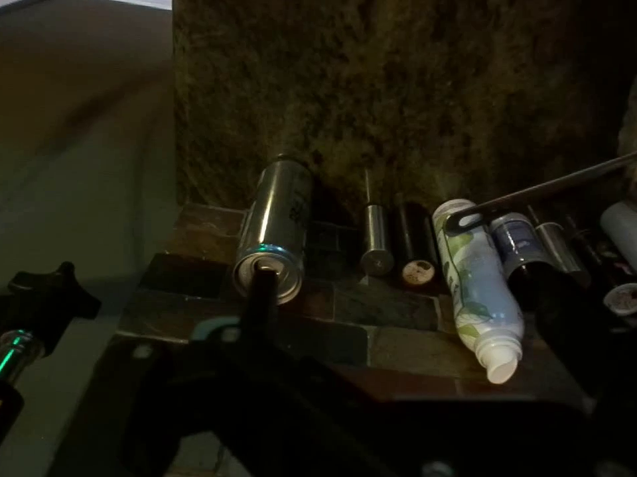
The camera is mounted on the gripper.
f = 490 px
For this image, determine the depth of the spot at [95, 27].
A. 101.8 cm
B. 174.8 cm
A
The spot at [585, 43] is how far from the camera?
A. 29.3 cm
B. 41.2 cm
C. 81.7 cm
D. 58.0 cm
B
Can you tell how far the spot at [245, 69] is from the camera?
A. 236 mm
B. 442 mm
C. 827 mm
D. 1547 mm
B
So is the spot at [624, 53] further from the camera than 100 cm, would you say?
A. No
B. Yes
A
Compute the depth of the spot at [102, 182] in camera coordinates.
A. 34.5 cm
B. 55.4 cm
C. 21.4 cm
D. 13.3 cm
B
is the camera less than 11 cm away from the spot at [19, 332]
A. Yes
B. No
B
